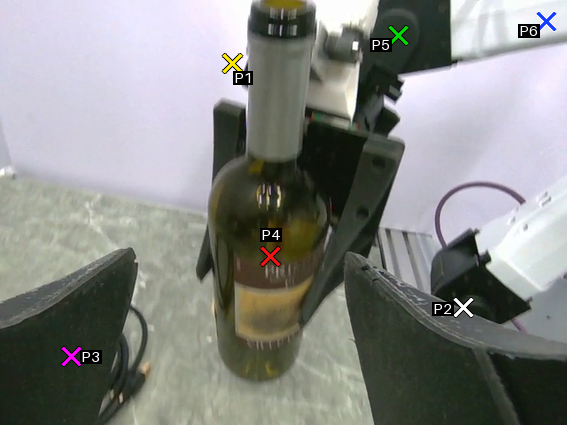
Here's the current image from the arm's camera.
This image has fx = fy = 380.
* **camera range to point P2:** 346 mm.
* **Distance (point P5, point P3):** 267 mm.
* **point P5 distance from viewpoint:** 265 mm.
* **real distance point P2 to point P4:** 219 mm.
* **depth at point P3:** 94 mm.
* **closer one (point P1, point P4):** Point P4.
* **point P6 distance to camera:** 259 mm.
